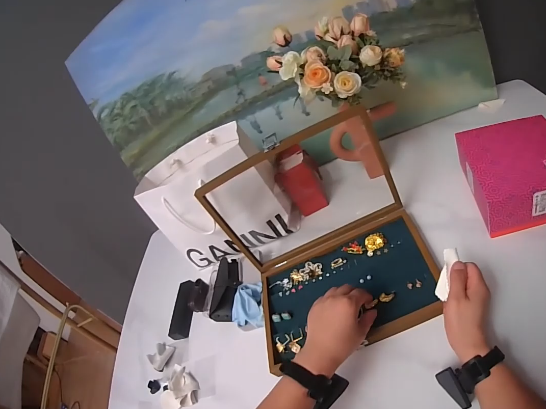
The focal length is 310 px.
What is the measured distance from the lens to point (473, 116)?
0.76 metres

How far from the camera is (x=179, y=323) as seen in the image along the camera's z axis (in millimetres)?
786

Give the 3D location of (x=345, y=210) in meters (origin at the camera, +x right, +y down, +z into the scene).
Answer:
(0.176, 0.015, 0.748)

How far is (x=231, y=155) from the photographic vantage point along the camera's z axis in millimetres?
641

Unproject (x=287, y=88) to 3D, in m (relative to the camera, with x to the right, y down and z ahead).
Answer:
(0.026, -0.329, 0.847)

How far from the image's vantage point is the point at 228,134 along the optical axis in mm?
782

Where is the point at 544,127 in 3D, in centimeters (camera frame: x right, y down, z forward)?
(54.0, -19.0, 45.4)

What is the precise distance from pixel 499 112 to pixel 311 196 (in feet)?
2.02

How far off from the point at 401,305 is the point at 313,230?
13.00 inches

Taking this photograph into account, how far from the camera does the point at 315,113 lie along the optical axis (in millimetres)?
881

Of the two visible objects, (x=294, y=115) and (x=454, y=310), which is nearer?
(x=454, y=310)

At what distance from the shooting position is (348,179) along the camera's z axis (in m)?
0.84

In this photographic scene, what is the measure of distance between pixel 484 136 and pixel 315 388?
0.57 m

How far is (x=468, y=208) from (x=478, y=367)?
0.36 m

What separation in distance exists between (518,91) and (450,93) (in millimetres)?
260

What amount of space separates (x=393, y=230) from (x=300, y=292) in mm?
236

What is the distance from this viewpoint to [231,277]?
0.77 m

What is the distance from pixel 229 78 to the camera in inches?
33.78

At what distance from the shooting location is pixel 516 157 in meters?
0.44
